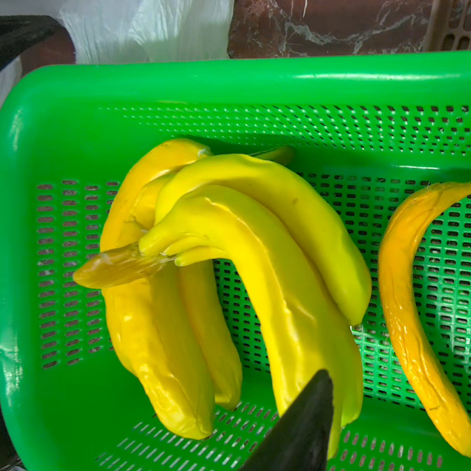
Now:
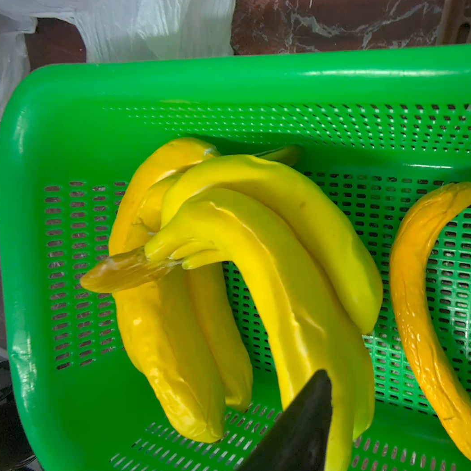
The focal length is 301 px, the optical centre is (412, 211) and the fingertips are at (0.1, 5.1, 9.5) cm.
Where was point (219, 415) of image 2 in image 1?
[209, 411]
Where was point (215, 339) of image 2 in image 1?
[205, 336]
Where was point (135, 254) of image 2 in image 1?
[129, 249]
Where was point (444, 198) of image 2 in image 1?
[430, 197]
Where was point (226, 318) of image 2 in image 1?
[216, 317]
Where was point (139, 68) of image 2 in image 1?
[136, 70]
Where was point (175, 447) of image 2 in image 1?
[163, 445]
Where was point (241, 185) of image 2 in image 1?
[235, 182]
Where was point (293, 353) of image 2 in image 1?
[285, 338]
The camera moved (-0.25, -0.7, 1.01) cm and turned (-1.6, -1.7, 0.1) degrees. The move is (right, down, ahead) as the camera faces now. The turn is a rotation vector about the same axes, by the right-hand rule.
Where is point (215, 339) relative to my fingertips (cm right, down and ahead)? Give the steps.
Match in image 1: (205, 336)
Lens distortion: small, but non-square pixels can throw off triangulation
Estimated depth ≈ 24.1 cm
Right of the camera ≈ -15.8 cm
Down from the camera ≈ 9.6 cm
Offset = (right, down, depth) − fingertips = (-15.8, 9.6, 24.1) − (0.1, 5.1, 9.5) = (-15.9, 4.5, 14.6) cm
Between the fingers? no
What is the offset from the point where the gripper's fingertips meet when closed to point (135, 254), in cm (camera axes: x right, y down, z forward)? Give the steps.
Match in image 1: (129, 249)
Lens distortion: small
Corrected for the turn = (129, 249) rotated by (1.6, 1.7, -0.1) degrees = (146, 240)
Disparity in y = 240 − 254 = -14 px
Pixels from centre = 240 − 211 = 29 px
Depth = (focal length × move down − pixels from centre × move ahead) / disparity = (301 × (-0.7) − 29 × 1.01) / (-14) = (-210.7 − 29.29) / (-14) = -239.99 / (-14) = 17.1 cm
Right of the camera ≈ -15.8 cm
Down from the camera ≈ 2.3 cm
Offset = (right, down, depth) − fingertips = (-15.8, 2.3, 17.1) − (0.1, 5.1, 9.5) = (-15.9, -2.8, 7.6) cm
Between the fingers? no
